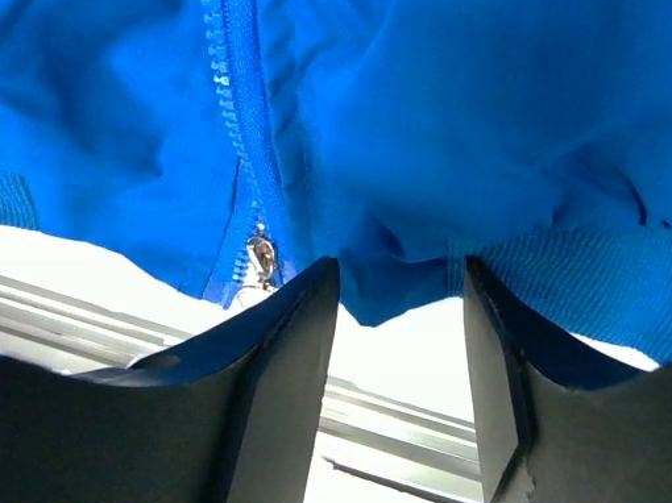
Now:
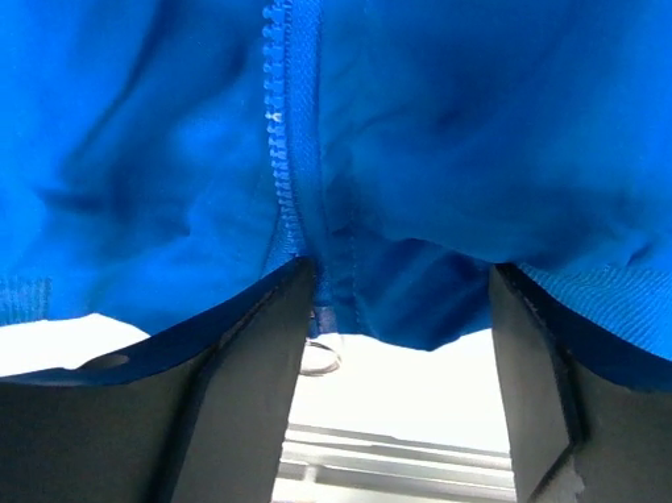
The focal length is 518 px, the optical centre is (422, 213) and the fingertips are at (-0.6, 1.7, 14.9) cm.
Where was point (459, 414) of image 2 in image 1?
[424, 371]
